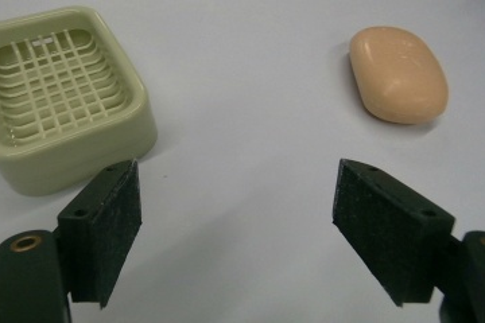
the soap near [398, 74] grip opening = 5.6 cm
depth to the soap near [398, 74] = 18.5 cm
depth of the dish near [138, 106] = 15.2 cm
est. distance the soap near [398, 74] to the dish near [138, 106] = 16.4 cm
